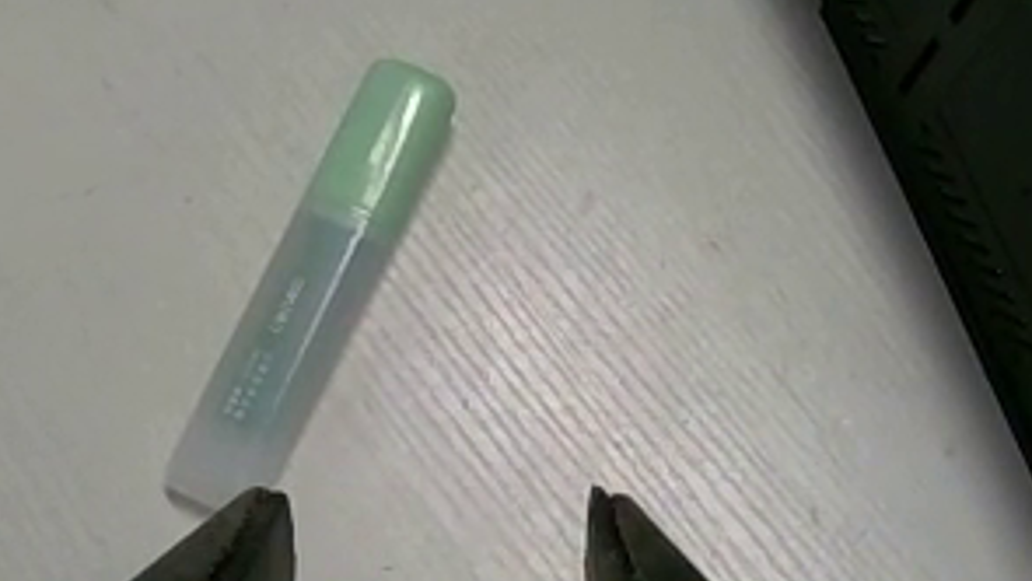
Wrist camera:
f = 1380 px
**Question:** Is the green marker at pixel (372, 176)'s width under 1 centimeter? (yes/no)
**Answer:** No

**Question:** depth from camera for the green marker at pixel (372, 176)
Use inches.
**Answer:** Around 13.1 inches

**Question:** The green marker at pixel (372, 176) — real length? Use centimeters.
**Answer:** Around 11.9 centimeters

